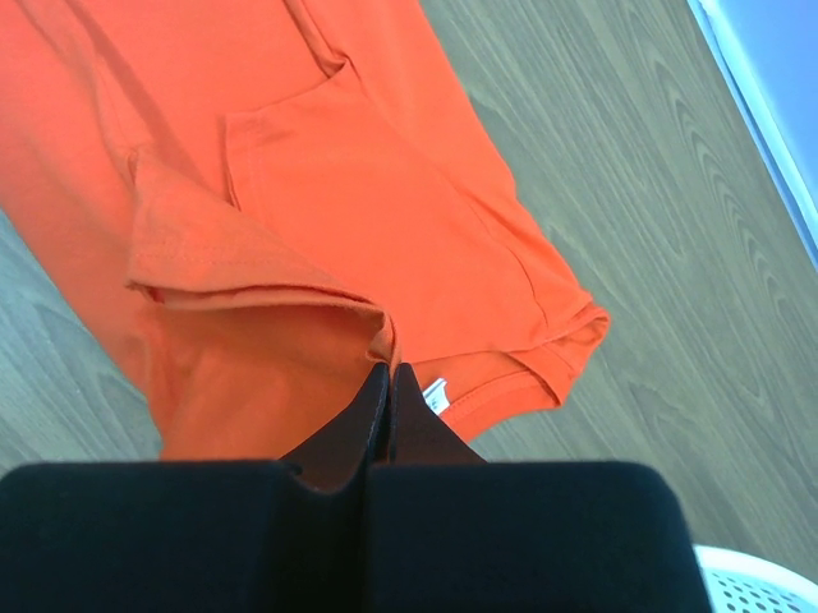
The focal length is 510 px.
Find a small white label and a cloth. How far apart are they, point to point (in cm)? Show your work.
Small white label: pixel (439, 390), depth ≈ 31.6 cm
Cloth: pixel (260, 188), depth ≈ 28.6 cm
Offset in the image plane ≈ 15.7 cm
Depth offset = 31.6 − 28.6 = 3.0 cm
Distance = √(offset in the image plane² + depth offset²) = √(15.7² + 3.0²) = 16.0 cm
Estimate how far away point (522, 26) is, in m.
0.357
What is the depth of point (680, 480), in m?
0.405
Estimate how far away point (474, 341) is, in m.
0.331
